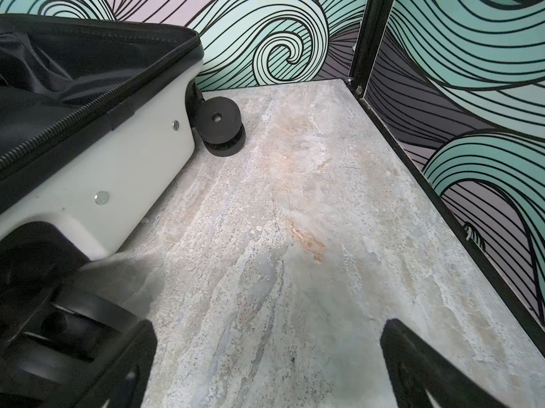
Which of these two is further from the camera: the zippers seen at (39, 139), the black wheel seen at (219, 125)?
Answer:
the black wheel
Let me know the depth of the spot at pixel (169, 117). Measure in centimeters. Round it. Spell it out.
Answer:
twenty-two centimetres
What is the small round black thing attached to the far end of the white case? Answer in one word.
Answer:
Wheel
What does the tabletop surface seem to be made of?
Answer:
Stone or stone-look material
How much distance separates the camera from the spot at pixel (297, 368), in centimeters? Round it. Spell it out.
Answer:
seventeen centimetres
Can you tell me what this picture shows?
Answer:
An open white and black case with wheels lies on a mottled grey stone-look surface, with teal and purple wave-patterned panels behind it and dark gripper fingers at the bottom edge.
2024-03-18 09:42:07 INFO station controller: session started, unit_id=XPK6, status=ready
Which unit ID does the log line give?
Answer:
XPK6
